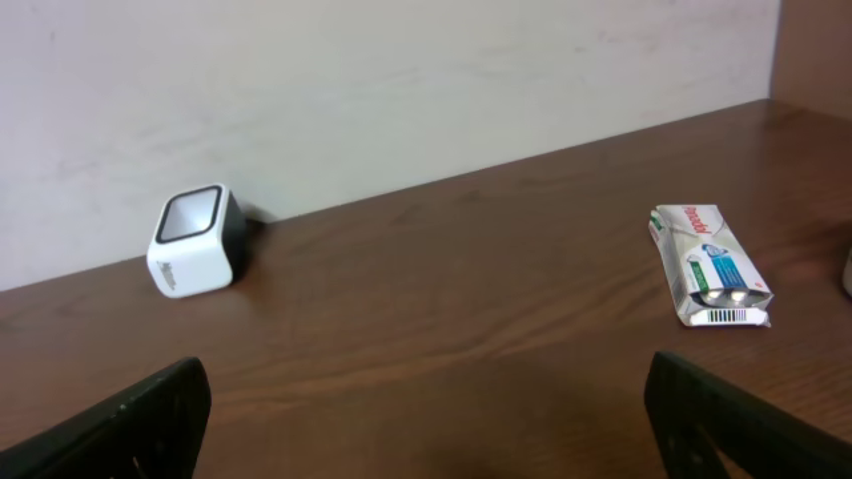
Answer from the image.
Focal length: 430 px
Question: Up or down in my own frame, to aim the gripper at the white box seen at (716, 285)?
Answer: Down.

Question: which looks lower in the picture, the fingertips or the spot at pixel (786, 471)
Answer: The spot at pixel (786, 471).

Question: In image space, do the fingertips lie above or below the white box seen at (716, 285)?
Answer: Below.

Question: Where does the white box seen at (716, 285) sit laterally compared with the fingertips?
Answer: 19.2 cm to the right.

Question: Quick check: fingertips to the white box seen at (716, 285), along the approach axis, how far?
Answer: 17.2 cm.

